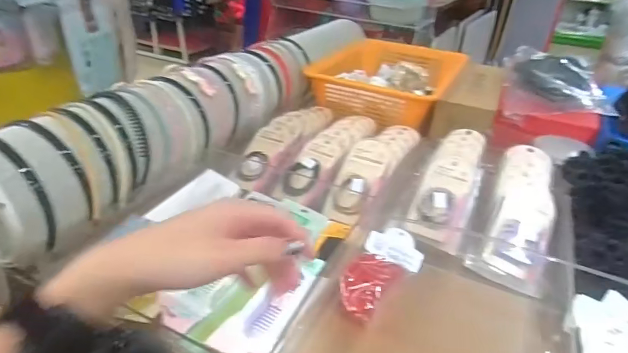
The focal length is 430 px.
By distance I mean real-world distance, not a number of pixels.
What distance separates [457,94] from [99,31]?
1156 mm

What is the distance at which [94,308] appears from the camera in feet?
0.811

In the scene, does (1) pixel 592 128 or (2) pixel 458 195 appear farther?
(1) pixel 592 128

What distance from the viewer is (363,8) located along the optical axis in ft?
8.535

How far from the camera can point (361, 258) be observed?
0.522 meters

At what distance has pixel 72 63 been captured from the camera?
52.49 inches

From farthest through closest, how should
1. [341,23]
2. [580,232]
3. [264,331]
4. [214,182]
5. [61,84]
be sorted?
[61,84] > [341,23] > [214,182] > [580,232] > [264,331]

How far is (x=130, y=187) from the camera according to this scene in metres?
0.559

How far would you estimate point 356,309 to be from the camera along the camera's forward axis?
471 mm

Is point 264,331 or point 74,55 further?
point 74,55

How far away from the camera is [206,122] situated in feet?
2.174

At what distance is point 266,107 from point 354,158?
242mm

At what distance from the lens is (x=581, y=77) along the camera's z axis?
85.1cm

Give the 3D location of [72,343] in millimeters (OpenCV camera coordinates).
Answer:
(-141, 97, 249)

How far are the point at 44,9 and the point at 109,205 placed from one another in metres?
1.049

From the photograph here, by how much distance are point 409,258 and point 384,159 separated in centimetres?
17.6

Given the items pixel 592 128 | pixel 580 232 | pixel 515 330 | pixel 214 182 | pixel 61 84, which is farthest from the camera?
pixel 61 84

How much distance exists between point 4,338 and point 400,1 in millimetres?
2554

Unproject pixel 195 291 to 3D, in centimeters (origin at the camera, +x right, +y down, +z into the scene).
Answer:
(-12.2, 11.8, 43.9)

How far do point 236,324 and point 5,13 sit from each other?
1290 millimetres

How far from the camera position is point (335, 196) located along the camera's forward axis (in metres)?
0.643

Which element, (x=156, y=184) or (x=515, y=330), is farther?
(x=156, y=184)

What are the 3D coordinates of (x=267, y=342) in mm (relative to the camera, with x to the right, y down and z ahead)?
(-43, 155, 398)
